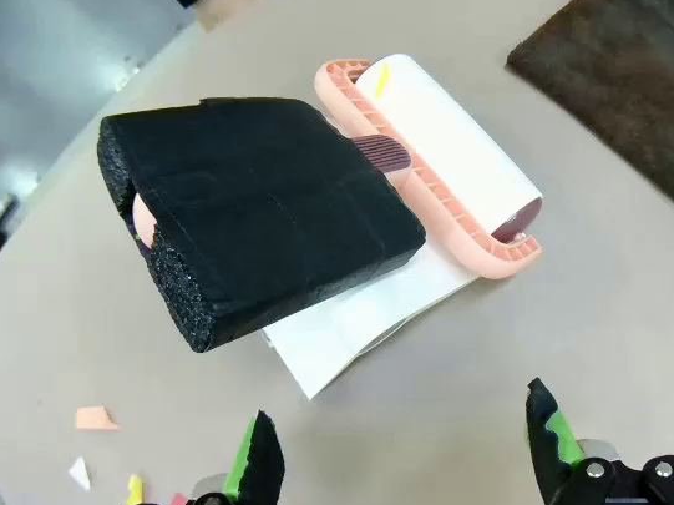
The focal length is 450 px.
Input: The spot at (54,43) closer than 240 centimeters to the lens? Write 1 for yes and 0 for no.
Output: 1
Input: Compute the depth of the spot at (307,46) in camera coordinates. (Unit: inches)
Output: About 11.2 inches.
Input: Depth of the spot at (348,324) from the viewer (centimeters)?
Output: 18.3 centimeters.
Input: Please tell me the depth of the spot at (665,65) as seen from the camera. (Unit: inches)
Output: I'd estimate 8.5 inches.
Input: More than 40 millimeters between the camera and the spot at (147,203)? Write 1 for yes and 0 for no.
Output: 1
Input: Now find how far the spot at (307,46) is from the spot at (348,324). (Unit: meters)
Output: Around 0.197 meters.
